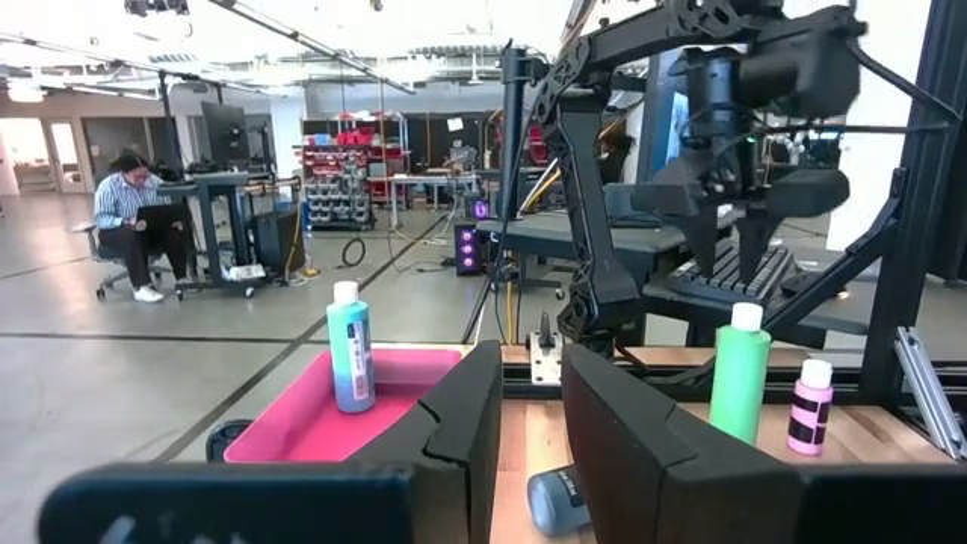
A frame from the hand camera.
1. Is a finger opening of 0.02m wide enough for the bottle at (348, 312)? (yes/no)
no
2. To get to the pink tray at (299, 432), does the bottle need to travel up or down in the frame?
down
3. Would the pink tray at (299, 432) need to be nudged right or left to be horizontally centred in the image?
right
